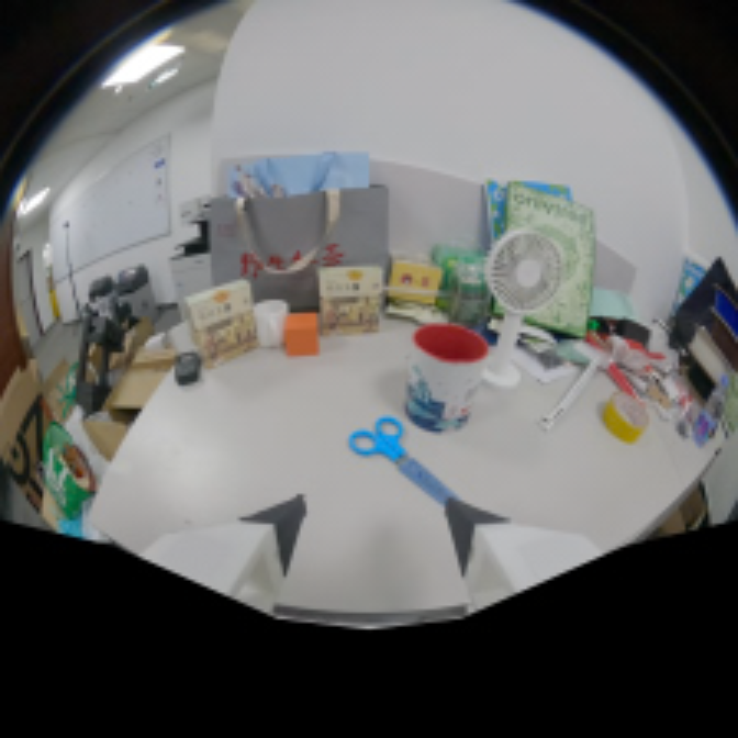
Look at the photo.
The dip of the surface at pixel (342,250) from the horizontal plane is 88 deg.
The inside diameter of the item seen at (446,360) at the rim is 76 mm.
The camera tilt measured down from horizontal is 35 deg.
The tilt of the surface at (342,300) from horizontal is 88 deg.
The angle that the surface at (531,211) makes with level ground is 67 deg.
